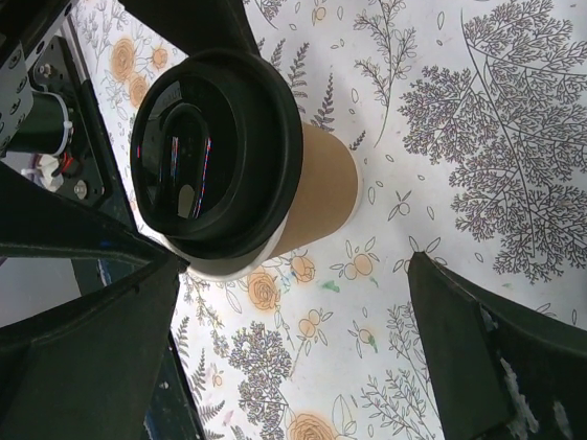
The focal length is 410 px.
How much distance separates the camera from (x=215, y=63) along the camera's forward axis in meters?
0.161

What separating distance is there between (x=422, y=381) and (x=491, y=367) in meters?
0.154

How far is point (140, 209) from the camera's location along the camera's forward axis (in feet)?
0.569

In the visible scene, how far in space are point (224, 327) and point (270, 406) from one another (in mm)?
66

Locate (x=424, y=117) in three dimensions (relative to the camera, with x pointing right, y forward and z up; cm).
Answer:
(7.0, 21.7, 5.5)

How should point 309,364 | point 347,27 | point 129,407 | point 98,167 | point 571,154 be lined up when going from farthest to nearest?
1. point 98,167
2. point 309,364
3. point 347,27
4. point 571,154
5. point 129,407

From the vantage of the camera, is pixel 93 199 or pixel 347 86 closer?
pixel 347 86

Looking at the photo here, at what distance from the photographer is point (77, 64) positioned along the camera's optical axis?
431 mm

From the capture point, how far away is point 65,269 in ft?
1.532

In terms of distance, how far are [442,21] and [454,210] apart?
0.098m

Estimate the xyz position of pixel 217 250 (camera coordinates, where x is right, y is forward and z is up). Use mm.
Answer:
(-31, 170, -12)

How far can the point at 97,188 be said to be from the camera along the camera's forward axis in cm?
40.4

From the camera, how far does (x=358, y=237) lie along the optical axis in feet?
0.801

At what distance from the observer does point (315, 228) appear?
0.207 m

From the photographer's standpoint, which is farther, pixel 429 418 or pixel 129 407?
pixel 429 418

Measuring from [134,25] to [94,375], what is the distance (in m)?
0.359

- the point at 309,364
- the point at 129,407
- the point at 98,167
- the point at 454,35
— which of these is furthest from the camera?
the point at 98,167

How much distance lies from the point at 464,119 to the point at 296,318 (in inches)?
6.28

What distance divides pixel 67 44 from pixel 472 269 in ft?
1.516

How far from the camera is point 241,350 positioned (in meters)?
0.307

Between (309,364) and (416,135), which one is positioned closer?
(416,135)

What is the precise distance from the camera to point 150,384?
0.122 metres

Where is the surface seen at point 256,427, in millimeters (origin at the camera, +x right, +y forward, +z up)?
(-27, 302, -152)
